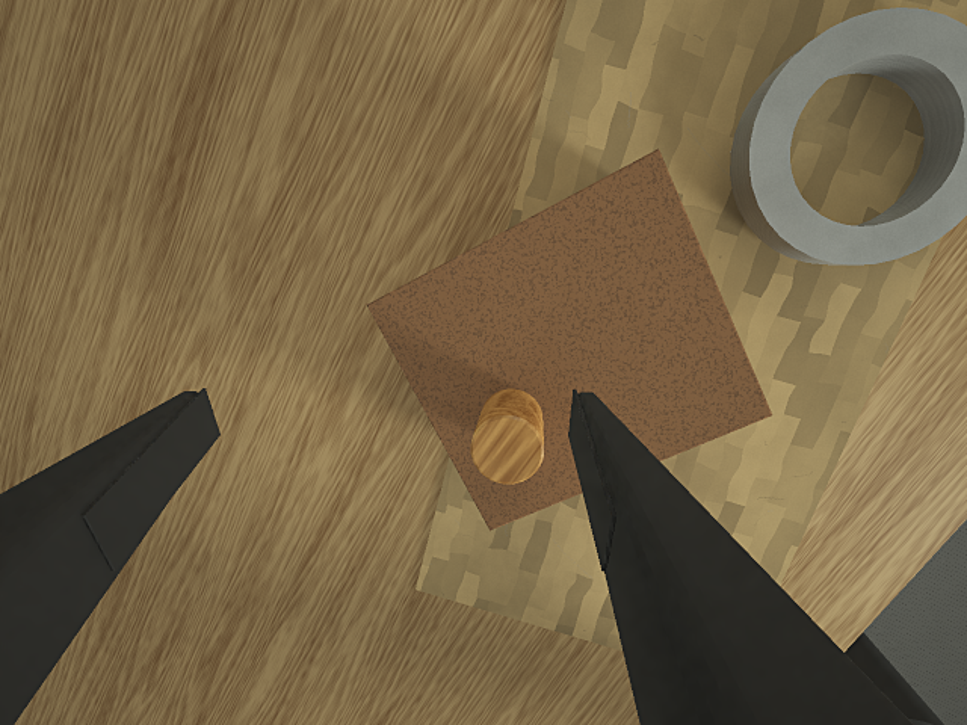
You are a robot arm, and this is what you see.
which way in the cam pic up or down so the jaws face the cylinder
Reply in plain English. Down.
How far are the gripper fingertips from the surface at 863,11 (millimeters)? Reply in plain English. Roughly 308 mm.
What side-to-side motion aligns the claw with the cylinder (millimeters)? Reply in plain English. 28 mm right, more or less.
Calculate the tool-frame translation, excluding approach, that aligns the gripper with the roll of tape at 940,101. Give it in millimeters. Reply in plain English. Jog 238 mm right and 56 mm up.
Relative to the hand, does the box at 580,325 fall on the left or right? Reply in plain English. Right, I think.
